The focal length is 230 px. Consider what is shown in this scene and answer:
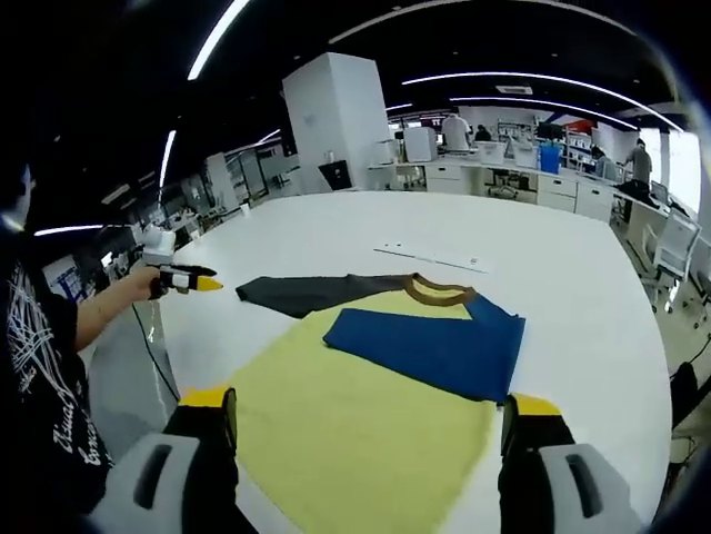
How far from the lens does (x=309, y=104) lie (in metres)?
2.376

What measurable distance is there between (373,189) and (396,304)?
2855 millimetres

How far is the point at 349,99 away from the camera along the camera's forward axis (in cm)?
228.1

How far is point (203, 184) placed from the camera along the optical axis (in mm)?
4631

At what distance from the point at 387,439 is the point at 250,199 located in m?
6.841

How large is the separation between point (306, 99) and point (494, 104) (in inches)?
201.65

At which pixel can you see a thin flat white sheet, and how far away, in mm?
(433,258), 523 mm

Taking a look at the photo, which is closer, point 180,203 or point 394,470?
point 394,470

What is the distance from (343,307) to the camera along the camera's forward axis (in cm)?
42.6

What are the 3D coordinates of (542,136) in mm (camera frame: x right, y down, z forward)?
(4320, -3642, 3666)

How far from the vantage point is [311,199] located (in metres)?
1.417

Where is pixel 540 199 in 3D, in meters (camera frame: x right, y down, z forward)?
(1.563, -0.763, 1.589)

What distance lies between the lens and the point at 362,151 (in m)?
2.691

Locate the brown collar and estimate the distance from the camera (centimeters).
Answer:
(436,292), 41.6 centimeters

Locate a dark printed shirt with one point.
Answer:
(39, 378)

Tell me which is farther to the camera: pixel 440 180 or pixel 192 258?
pixel 440 180

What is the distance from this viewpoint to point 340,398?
27.5 centimetres

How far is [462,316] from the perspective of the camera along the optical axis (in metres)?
0.350

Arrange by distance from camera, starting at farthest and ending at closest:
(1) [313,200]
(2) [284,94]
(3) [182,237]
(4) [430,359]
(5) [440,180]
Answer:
1. (3) [182,237]
2. (2) [284,94]
3. (5) [440,180]
4. (1) [313,200]
5. (4) [430,359]

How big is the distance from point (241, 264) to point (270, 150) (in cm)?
641.9

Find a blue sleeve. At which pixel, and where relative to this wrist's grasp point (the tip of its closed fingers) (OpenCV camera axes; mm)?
[439, 345], offset (92, 31, 187)
